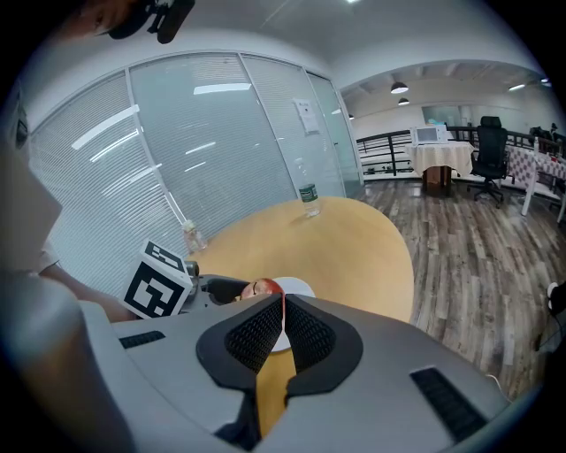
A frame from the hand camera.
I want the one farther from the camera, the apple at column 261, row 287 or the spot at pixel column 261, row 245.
The farther one is the spot at pixel column 261, row 245.
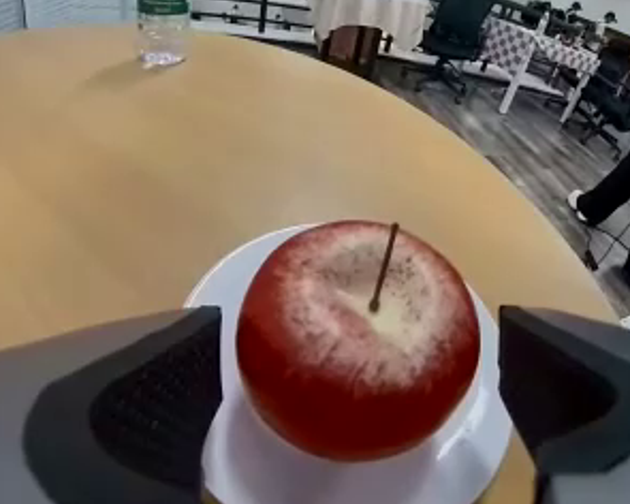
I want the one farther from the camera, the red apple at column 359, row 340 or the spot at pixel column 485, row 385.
The farther one is the spot at pixel column 485, row 385.
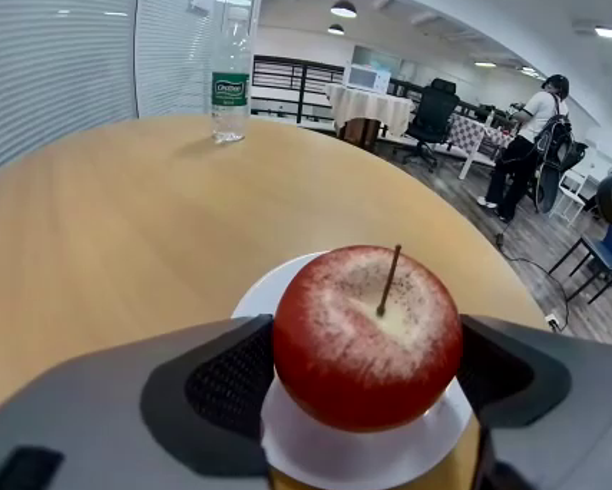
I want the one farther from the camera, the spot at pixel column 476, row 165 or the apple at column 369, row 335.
The farther one is the spot at pixel column 476, row 165.
